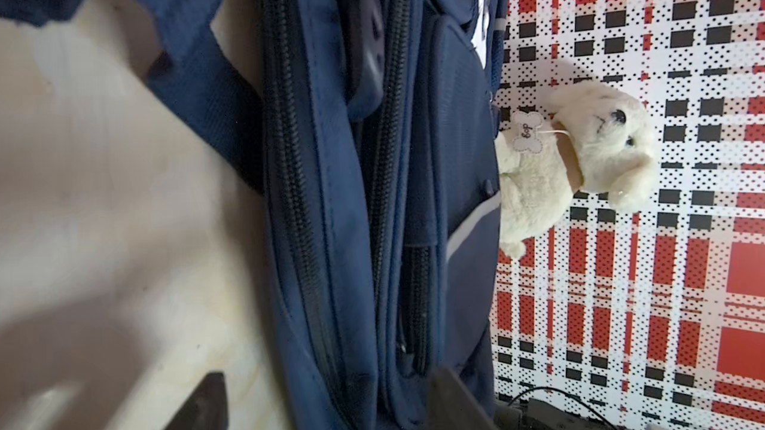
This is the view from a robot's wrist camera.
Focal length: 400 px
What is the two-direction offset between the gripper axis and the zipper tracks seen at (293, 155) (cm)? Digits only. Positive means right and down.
(-0.8, -3.8)
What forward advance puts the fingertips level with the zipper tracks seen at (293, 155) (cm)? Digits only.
4.0
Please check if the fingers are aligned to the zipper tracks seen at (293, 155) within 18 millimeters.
Nope.
